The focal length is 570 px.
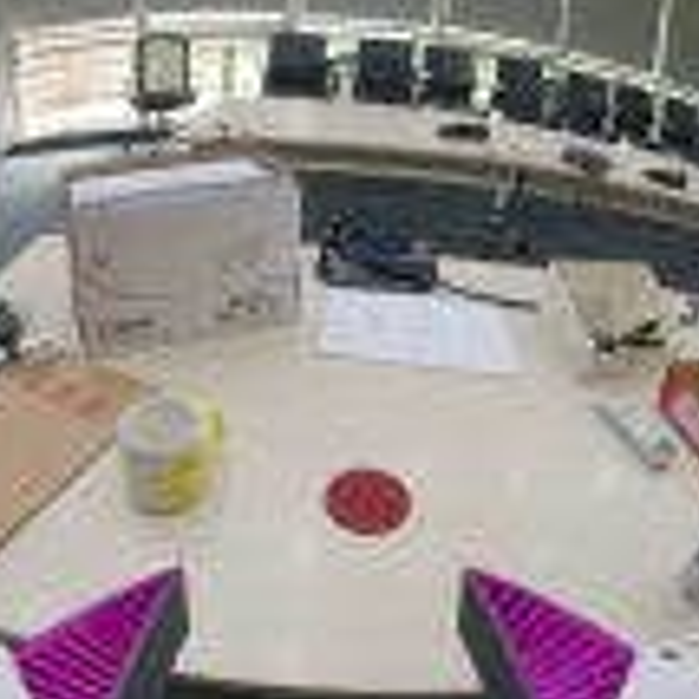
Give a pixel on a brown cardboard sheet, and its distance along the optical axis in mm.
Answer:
[3, 454], 569 mm

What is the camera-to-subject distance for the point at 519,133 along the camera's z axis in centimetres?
247.5

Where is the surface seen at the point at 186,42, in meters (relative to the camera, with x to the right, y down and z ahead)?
(-1.372, -2.640, 4.236)

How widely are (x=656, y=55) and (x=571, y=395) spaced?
20.883 ft

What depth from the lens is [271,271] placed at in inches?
31.32

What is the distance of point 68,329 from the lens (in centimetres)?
80.1

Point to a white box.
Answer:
[179, 258]

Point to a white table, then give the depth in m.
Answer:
(414, 597), 0.490 m

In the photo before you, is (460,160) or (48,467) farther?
(460,160)

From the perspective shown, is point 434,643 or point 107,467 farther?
point 107,467

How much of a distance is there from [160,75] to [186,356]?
453.7 centimetres

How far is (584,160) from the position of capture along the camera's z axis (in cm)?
206.7

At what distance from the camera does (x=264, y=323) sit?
840 mm

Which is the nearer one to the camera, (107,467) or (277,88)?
(107,467)

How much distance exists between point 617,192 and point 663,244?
4.785ft

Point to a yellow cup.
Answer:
[179,454]

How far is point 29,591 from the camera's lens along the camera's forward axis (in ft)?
1.43

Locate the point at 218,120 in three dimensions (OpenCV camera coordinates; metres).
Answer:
(-0.526, -0.938, 2.161)

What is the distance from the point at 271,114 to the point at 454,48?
315.5 cm

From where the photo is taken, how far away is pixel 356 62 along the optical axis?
14.625ft

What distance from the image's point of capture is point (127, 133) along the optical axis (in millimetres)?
4734

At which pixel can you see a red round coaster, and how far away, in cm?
(369,499), 58.8 cm
